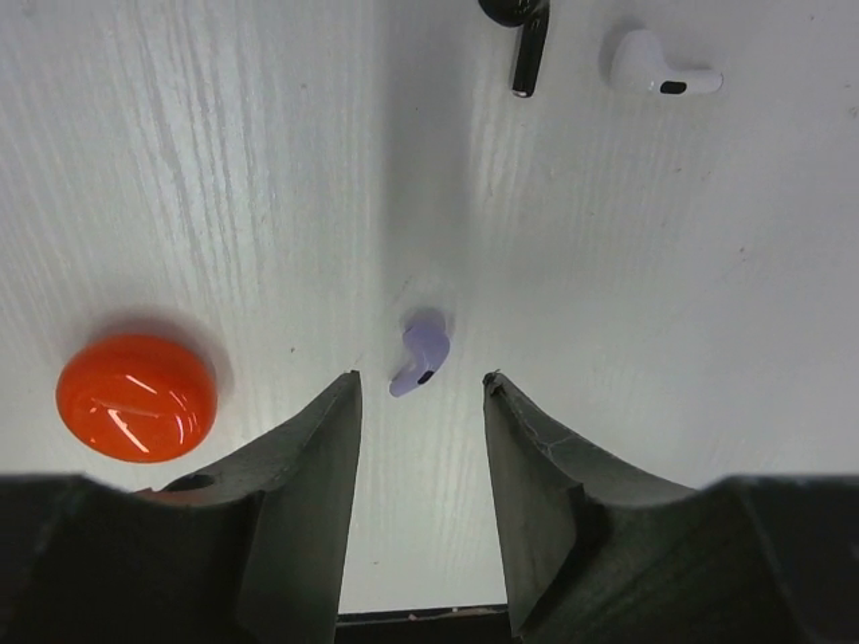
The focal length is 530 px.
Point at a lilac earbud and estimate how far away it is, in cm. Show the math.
Pixel: (424, 338)
Endpoints: (414, 388), (432, 320)
Size in the image = sqrt((432 - 414)^2 + (388 - 320)^2) = 70 px
Actual size ≈ 2.6 cm
Depth = focal length * actual size / size in the image = 530 * 2.6 / 70 = 19.7 cm
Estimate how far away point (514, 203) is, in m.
0.16
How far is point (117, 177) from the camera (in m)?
0.15
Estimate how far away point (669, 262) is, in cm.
17.7
